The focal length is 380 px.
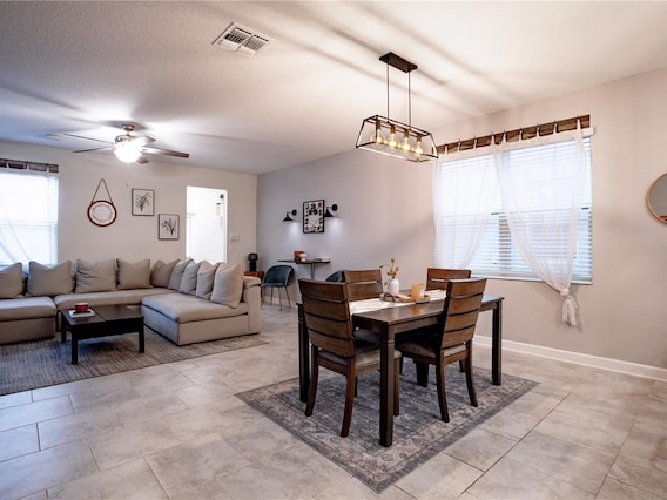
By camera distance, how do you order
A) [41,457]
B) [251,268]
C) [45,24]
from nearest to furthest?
[41,457] < [45,24] < [251,268]

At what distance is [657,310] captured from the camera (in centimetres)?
329

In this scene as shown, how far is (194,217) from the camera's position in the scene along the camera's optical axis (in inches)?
351

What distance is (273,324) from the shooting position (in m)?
5.46

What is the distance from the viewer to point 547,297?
12.7 feet

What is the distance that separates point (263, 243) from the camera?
25.1 ft

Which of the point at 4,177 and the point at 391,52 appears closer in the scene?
the point at 391,52

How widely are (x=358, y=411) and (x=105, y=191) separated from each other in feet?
18.1

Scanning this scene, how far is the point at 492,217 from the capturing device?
4.26m

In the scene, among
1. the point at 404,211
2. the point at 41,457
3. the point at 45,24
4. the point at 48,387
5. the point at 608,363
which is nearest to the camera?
the point at 41,457

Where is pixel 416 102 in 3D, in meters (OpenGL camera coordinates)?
(0.85, 1.53, -3.94)

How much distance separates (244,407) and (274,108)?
2954mm

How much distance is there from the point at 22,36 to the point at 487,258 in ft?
15.0

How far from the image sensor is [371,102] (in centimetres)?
389

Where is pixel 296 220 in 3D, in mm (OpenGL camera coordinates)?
(-684, 544, -6854)

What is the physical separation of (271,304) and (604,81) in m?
5.84

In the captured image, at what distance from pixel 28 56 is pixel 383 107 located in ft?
10.2

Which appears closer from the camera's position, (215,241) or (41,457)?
(41,457)

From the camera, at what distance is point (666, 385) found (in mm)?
3151

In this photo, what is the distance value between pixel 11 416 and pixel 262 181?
582 centimetres

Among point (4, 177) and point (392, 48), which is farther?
point (4, 177)

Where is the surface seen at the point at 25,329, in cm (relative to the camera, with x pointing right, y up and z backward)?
(-353, -91, -420)

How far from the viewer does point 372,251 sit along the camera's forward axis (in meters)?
5.52
